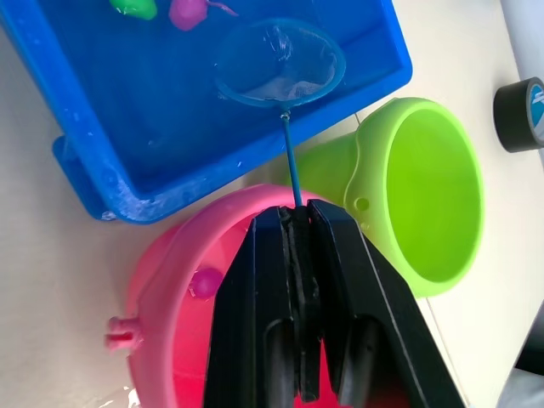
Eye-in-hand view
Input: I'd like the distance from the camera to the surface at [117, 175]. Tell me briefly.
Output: Roughly 4.8 inches from the viewpoint.
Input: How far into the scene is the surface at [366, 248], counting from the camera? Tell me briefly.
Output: Close to 2.7 inches.
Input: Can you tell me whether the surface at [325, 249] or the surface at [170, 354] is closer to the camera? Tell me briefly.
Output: The surface at [325, 249], it seems.
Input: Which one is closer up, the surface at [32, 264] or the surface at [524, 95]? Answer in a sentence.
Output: It looks like the surface at [32, 264] is nearer.
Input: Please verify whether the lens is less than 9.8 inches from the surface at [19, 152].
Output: yes
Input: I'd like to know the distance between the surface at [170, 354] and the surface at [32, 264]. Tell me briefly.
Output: About 3.4 inches, straight-line.
